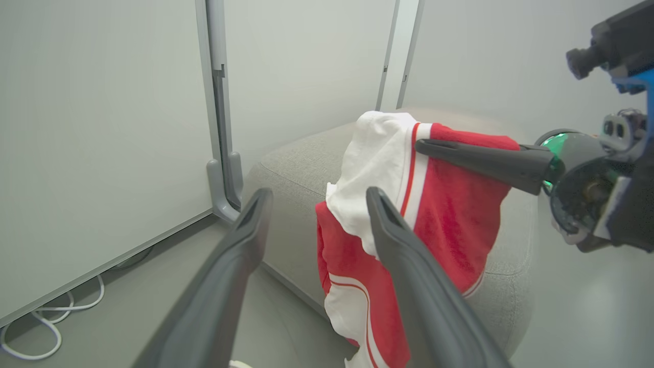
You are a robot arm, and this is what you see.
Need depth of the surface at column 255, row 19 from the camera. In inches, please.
~27.6 in

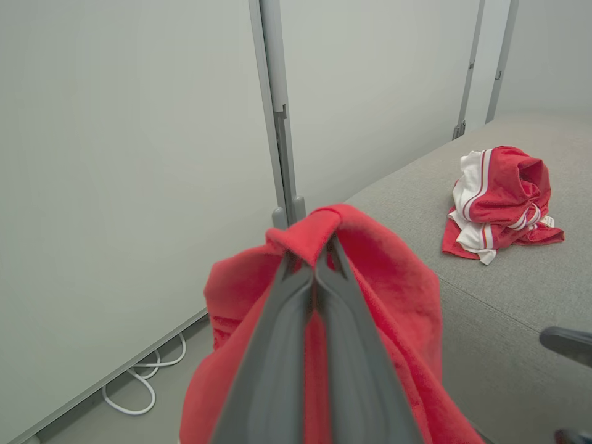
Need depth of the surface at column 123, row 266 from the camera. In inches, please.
~24.0 in

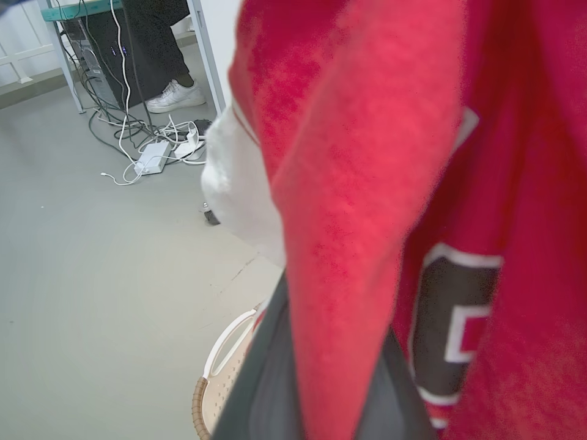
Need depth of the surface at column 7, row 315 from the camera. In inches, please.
~30.1 in

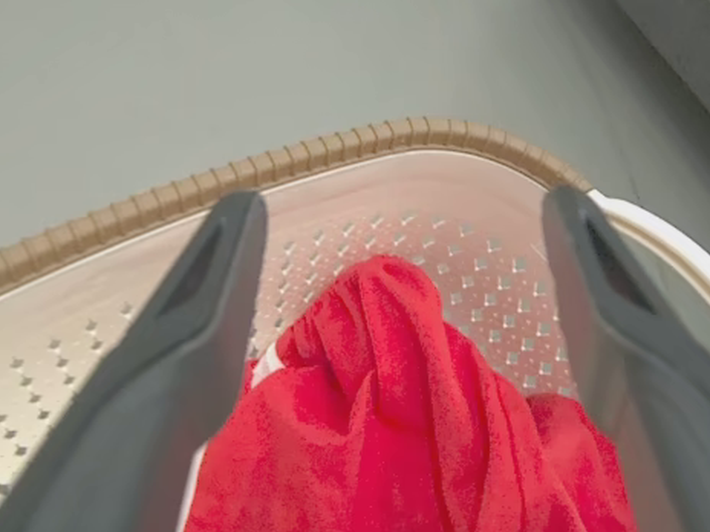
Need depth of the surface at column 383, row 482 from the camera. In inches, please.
~10.9 in

